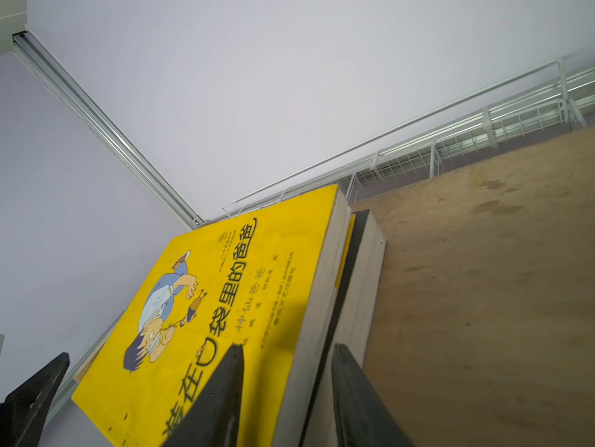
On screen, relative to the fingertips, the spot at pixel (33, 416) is lower.
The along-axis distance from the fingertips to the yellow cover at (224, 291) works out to 53 millimeters.
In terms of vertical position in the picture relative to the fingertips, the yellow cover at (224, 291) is further up.
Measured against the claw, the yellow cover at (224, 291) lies left.
